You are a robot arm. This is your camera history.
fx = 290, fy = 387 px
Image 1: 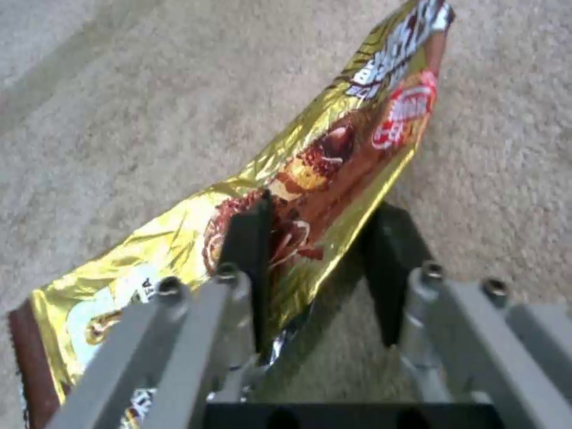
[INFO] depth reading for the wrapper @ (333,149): 12.4 cm.
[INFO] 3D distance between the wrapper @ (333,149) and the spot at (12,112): 22.0 cm.
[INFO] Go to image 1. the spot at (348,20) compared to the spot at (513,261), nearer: The spot at (513,261).
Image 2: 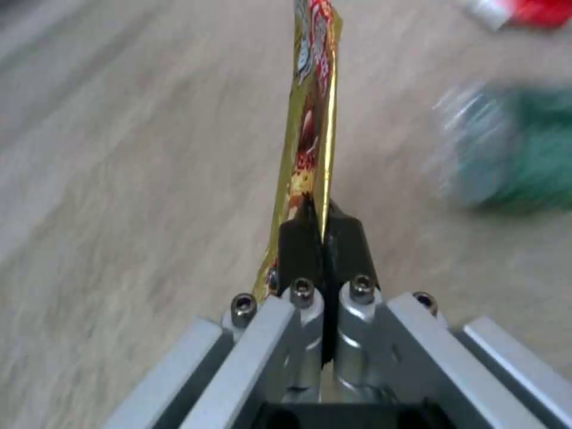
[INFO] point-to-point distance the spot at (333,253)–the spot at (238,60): 29.7 cm.
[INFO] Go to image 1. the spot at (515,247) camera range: 11.1 cm.
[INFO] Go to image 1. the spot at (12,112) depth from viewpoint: 19.5 cm.
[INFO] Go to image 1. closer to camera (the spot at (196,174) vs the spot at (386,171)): The spot at (386,171).
